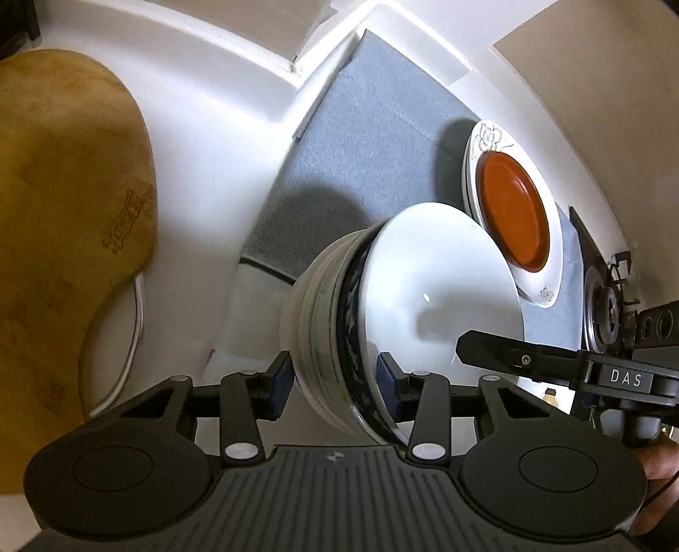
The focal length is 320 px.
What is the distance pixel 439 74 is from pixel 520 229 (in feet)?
0.698

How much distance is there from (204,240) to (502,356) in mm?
180

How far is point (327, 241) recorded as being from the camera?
0.218 m

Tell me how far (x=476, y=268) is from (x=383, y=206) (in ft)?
0.334

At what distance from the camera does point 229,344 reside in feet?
0.581

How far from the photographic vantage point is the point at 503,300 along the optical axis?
17.2 cm

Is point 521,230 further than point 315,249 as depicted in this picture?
Yes

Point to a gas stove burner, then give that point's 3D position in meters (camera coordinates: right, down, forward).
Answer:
(607, 306), at (0.506, 0.040, 0.444)

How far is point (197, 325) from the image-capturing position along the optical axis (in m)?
0.171

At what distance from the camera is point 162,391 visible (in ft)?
0.271

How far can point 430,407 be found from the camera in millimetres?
79

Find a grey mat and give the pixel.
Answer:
(374, 149)

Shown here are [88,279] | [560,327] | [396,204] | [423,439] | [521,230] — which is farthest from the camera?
[560,327]

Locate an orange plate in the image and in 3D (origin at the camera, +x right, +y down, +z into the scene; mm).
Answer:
(512,217), at (200, -78, 325)

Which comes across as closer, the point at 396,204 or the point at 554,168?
the point at 396,204

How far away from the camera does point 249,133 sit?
0.670ft

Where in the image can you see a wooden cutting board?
(64, 212)

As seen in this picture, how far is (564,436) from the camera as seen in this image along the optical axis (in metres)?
0.056

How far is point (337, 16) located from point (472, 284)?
0.239 m

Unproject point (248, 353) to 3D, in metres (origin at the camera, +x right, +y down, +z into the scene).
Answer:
(-0.052, 0.040, 0.182)

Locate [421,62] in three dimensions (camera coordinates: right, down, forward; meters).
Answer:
(0.101, -0.267, 0.309)
